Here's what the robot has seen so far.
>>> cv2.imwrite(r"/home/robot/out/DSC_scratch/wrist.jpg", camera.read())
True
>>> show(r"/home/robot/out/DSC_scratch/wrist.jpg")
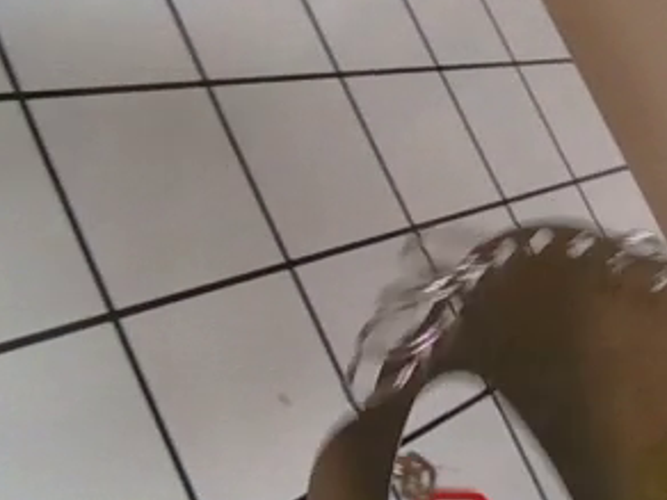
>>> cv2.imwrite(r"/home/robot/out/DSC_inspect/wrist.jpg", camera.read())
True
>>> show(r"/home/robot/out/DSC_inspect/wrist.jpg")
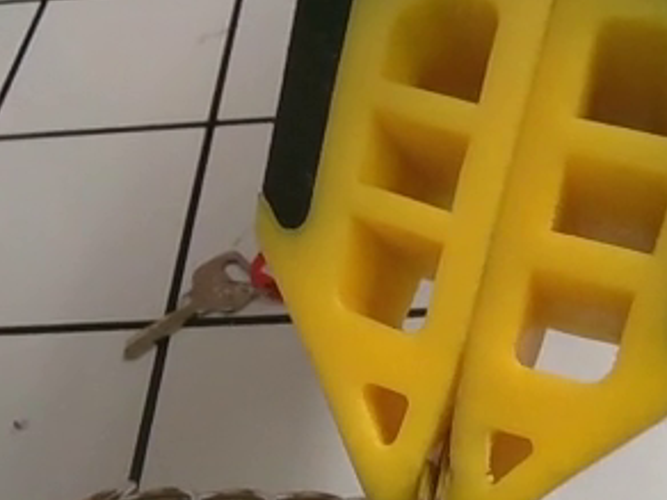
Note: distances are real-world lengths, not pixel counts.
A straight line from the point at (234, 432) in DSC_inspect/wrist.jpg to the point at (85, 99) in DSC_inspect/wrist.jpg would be 7.4 in long.
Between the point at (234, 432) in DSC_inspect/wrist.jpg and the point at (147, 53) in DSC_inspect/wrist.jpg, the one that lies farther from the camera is the point at (147, 53) in DSC_inspect/wrist.jpg.
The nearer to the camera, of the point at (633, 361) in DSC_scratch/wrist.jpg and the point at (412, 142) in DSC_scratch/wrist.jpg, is the point at (633, 361) in DSC_scratch/wrist.jpg.
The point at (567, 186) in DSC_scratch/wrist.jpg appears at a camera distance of 25.5 in.
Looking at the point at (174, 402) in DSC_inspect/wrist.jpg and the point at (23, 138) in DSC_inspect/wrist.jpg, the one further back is the point at (23, 138) in DSC_inspect/wrist.jpg.
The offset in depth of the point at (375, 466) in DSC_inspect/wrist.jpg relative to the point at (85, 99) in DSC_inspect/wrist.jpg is -12.1 in.
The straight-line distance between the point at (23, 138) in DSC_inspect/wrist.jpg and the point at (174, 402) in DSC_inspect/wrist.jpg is 6.2 in.
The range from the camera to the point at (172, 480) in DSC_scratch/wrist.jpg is 13.9 in.
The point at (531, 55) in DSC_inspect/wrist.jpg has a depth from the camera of 3.4 in.
